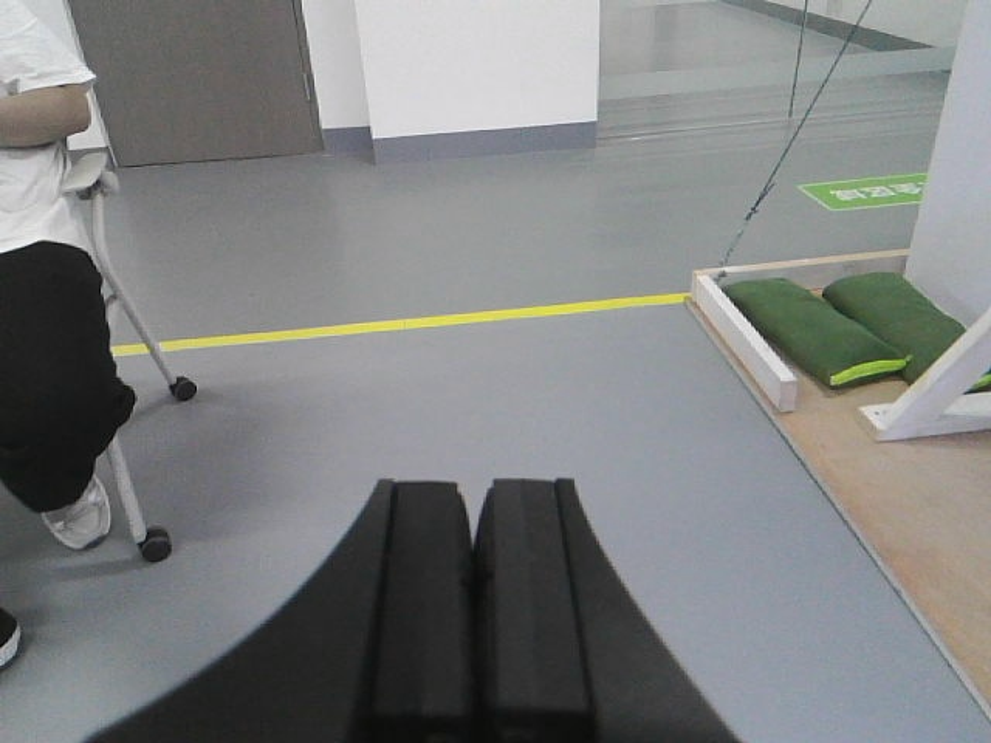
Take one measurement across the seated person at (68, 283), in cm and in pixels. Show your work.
Actual size ≈ 85.8 cm
Edges: (68, 44), (68, 547)
Size in pixels = 547 - 44 = 503 px
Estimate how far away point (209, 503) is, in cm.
148.3
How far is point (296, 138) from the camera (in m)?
3.493
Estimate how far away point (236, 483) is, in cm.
152.9
